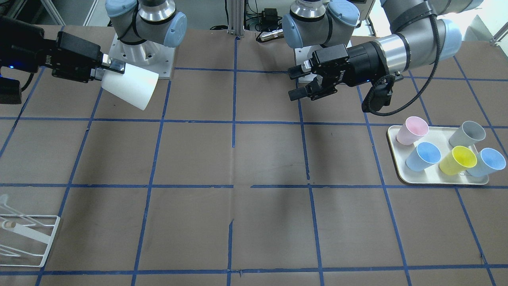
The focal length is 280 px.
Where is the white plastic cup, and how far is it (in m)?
(136, 85), 0.511 m
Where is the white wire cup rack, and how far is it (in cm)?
(25, 240), 73.9 cm
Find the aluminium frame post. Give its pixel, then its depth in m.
(236, 27), 1.162 m
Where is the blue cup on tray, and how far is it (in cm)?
(426, 155), 89.4 cm
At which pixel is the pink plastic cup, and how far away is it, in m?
(413, 128), 0.939 m
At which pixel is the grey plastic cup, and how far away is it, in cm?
(470, 132), 93.1 cm
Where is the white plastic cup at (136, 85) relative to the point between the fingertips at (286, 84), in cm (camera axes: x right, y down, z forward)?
-28.1, 0.9, -3.0
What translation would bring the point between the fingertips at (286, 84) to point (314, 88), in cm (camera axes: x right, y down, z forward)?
5.9, 0.3, 2.7
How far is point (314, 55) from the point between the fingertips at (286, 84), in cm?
8.8
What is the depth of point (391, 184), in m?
0.879
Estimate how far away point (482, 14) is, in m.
2.395
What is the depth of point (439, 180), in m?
0.891
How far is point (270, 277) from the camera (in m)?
0.729
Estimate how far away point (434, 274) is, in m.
0.752
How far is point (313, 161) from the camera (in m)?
0.907
